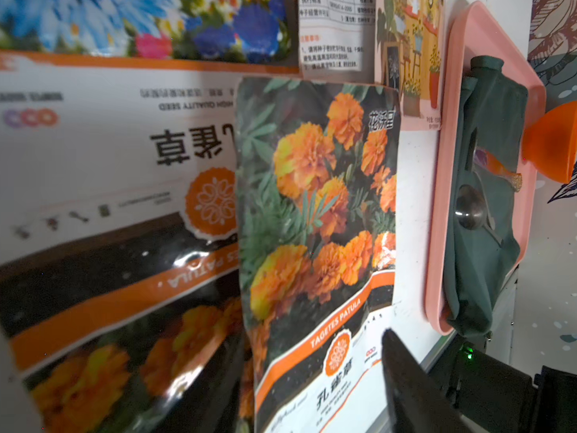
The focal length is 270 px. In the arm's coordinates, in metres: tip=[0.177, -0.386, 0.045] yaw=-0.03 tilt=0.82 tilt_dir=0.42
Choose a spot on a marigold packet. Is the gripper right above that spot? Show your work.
Marigold packet: pixel (315, 205)
Where the gripper would land: (280, 317)
Offset right in the image ≈ 0.016 m
Offset up in the image ≈ 0.041 m
Image right, in the arm's axes = (cos(yaw), sin(yaw)) = (cos(-0.03), sin(-0.03)) = (1.000, -0.030)
Image up, in the arm's axes = (-sin(yaw), cos(yaw)) = (0.030, 1.000)
Move = offset right × image right + offset up × image up = 0.016 × (1.000, -0.030) + 0.041 × (0.030, 1.000) = (0.017, 0.041) m
New position = tip + move = (0.177, -0.386) + (0.017, 0.041) = (0.194, -0.345) m
Length of the move = √(0.017² + 0.041²) = 0.044 m
Lined up (within 0.02 m)? 0.044 ≥ 0.02, so no
